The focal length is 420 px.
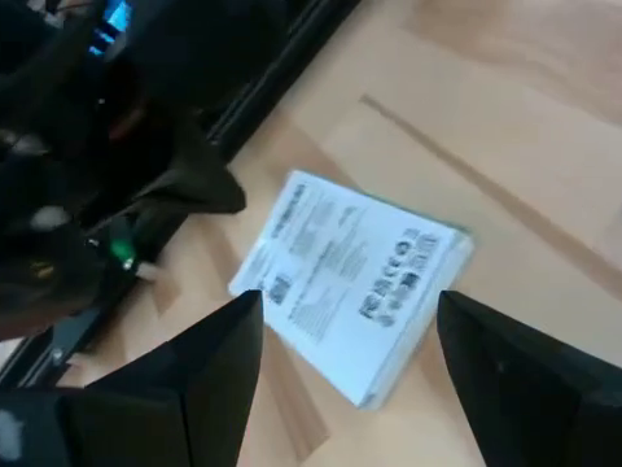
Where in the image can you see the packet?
(350,280)

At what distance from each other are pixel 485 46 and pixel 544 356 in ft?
0.72

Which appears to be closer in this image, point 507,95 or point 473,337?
point 473,337

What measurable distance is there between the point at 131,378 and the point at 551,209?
177 millimetres

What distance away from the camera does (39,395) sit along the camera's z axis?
0.04m

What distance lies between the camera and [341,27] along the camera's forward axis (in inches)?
13.37

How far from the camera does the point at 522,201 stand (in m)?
0.19

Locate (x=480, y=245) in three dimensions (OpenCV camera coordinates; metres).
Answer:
(0.078, 0.006, 0.193)

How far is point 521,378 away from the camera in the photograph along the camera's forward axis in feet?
0.23

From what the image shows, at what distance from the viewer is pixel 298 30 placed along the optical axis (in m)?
0.34

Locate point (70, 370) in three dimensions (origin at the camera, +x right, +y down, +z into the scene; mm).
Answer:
(-242, 138, 420)

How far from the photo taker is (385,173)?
0.815ft

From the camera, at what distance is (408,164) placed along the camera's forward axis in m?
0.24

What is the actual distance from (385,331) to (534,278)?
70 mm

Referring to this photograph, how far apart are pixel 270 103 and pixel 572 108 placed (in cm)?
23.3

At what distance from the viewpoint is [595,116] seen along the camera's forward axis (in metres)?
0.18

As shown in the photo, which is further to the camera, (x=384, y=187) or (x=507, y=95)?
(x=384, y=187)

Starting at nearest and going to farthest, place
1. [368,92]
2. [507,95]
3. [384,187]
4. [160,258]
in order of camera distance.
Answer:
[507,95]
[384,187]
[368,92]
[160,258]
